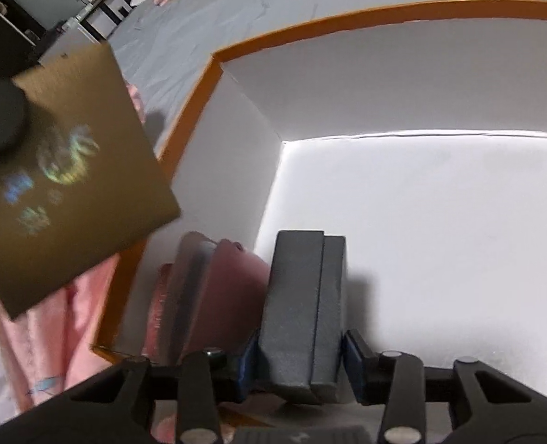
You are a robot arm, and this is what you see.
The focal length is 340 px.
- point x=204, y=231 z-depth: 23.7 cm
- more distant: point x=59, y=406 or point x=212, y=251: point x=212, y=251
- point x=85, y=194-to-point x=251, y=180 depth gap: 20.0 cm
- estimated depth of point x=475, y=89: 18.8 cm
